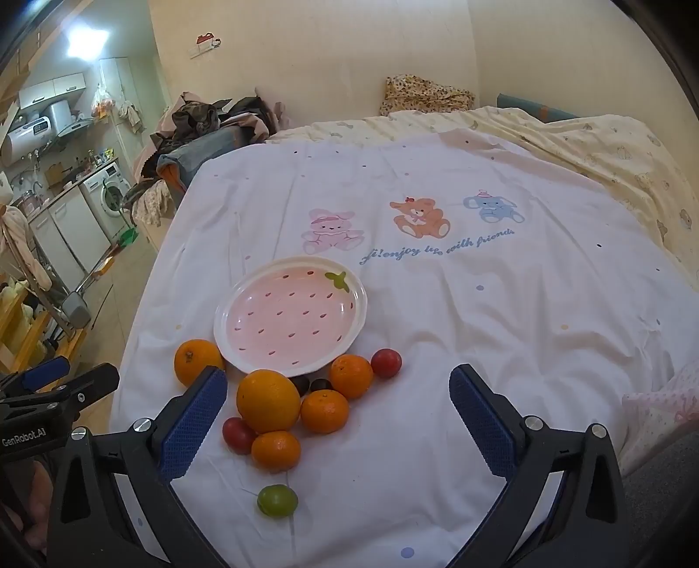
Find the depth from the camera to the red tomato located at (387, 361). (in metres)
0.256 m

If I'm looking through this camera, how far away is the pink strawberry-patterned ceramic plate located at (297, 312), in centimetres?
35.6 cm

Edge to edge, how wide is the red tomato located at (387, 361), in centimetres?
3.0 cm

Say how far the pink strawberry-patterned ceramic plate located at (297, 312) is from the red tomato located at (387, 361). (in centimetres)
15.0 cm

